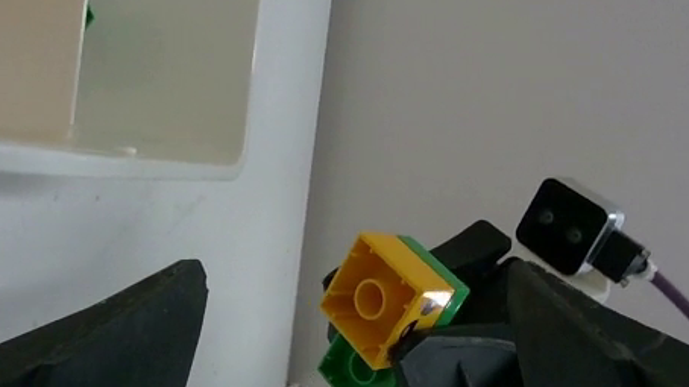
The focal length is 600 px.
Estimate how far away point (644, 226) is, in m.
0.701
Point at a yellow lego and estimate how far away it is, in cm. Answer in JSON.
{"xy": [389, 290], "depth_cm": 18.6}
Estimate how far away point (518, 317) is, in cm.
14.0
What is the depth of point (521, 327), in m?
0.139
